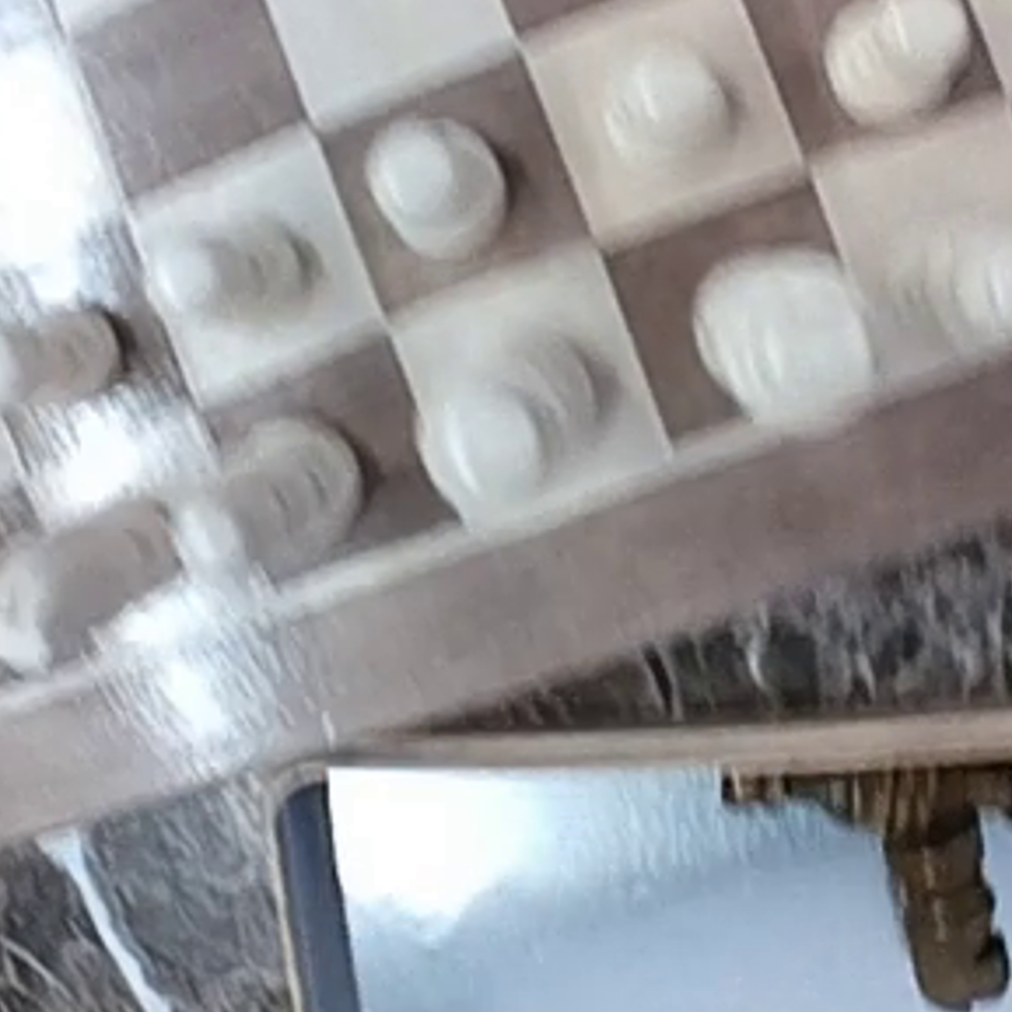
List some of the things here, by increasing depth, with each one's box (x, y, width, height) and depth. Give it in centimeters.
white chess piece: [693, 249, 182, 182]; 10.8 cm
white chess piece: [420, 333, 186, 189]; 11.7 cm
white chess piece: [172, 417, 192, 161]; 15.0 cm
white chess piece: [364, 119, 144, 144]; 15.2 cm
white chess piece: [147, 221, 168, 105]; 15.3 cm
white chess piece: [602, 42, 133, 130]; 15.3 cm

